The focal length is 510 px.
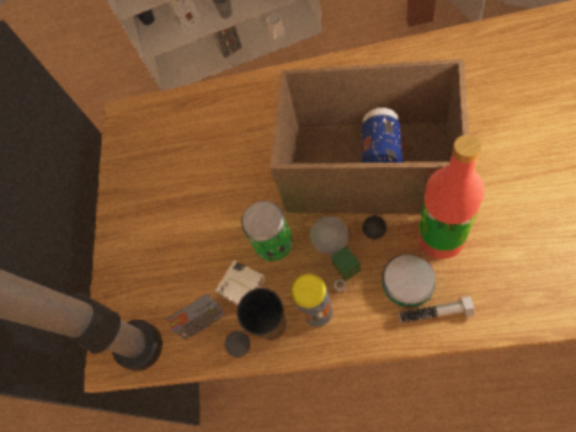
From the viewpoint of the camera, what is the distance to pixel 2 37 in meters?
0.918

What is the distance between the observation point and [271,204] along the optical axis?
0.861 metres

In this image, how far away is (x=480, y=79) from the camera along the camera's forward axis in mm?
1027

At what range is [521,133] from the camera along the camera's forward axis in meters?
0.965

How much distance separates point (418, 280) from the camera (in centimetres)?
84.6

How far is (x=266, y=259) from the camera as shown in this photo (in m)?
0.927

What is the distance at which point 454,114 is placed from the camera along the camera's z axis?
2.910 feet

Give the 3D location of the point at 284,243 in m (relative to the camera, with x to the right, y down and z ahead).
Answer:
(-0.008, 0.048, 0.889)

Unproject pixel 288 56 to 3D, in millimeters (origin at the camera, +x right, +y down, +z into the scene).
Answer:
(1, -725, 2303)

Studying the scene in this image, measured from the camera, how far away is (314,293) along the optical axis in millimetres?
761

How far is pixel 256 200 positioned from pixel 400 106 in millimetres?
321

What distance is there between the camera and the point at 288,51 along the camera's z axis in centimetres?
231.4

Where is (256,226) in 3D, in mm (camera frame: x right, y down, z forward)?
(-53, 17, 848)
